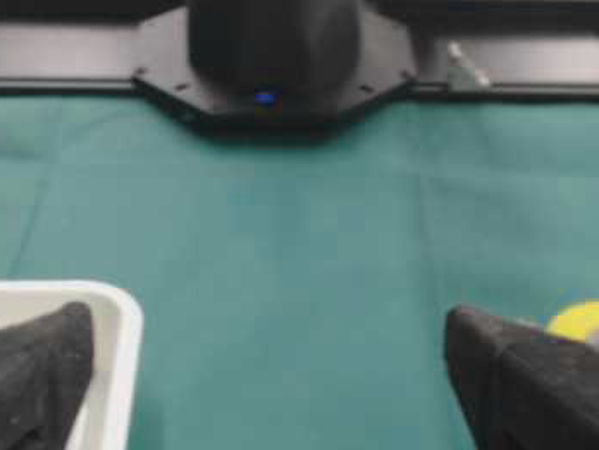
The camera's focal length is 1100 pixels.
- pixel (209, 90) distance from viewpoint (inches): 30.0
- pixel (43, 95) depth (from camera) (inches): 31.0
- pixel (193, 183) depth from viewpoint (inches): 27.7
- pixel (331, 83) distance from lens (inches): 30.6
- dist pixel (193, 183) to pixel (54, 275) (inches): 4.8
